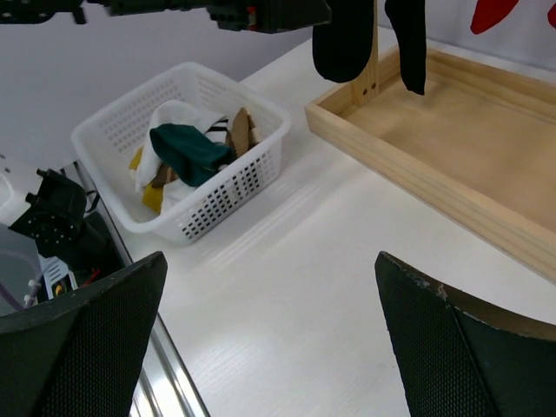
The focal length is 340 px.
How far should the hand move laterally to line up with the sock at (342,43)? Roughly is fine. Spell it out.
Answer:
Right by eighty-eight millimetres
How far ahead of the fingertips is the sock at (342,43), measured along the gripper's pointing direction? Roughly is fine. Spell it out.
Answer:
Three hundred sixty-six millimetres
